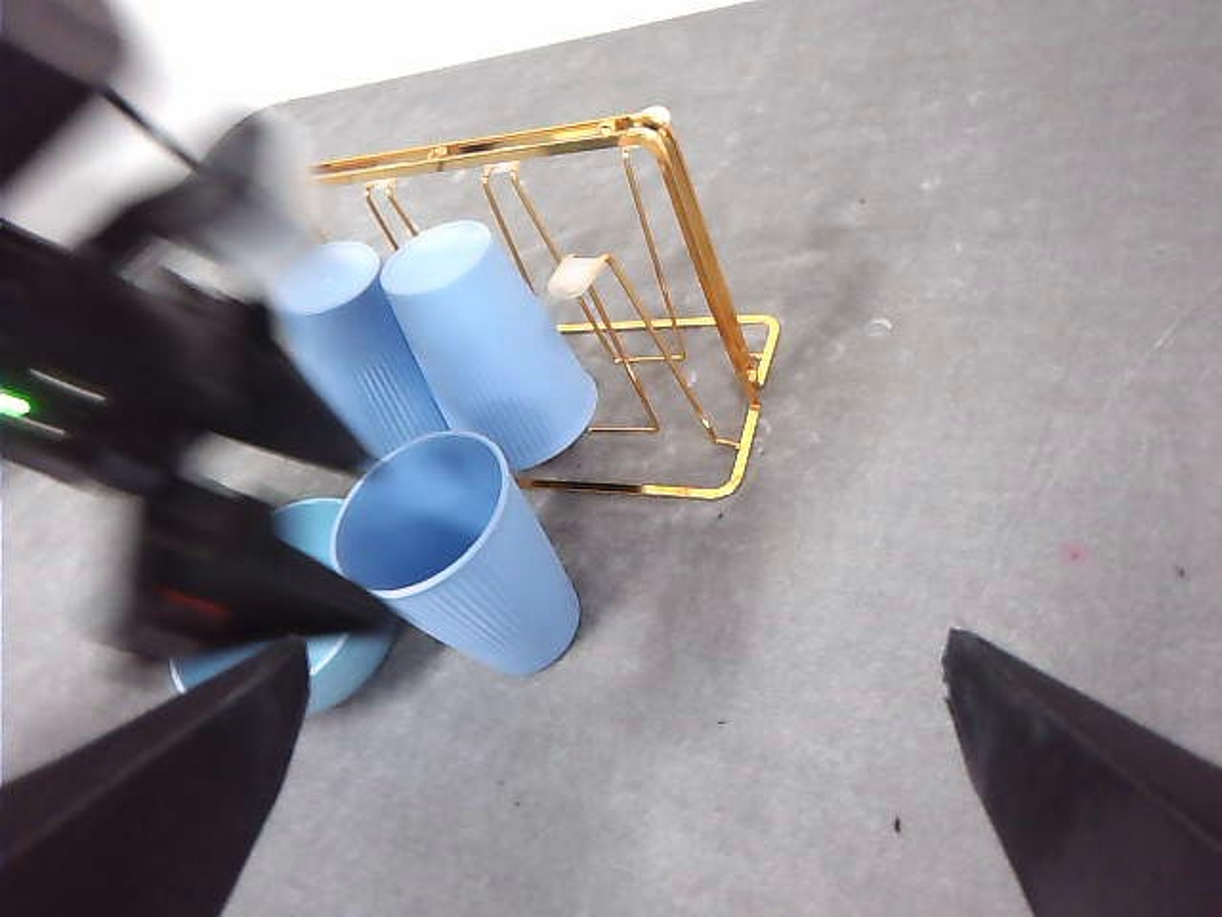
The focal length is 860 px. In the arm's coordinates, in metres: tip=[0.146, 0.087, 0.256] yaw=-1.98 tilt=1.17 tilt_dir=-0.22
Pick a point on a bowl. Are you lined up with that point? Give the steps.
Bowl: pixel (354, 660)
Going straight down, the gripper lands: below the picture
Error right in the picture: about -0.221 m
Error up in the picture: about 0.147 m
Picture right, in the arm's axes = (cos(yaw), sin(yaw)) = (cos(-1.98), sin(-1.98)) = (-0.398, -0.917)
Picture up, in the arm's axes = (-sin(yaw), cos(yaw)) = (0.917, -0.398)
Move = error right * picture right + error up * picture up = -0.221 * (-0.398, -0.917) + 0.147 * (0.917, -0.398) = (0.223, 0.144) m
Target = tip + move = (0.146, 0.087) + (0.223, 0.144) = (0.369, 0.231) m
Distance to move = sqrt(0.223^2 + 0.144^2) = 0.265 m
Lined up (within 0.02 m)? 0.265 >= 0.02, so no
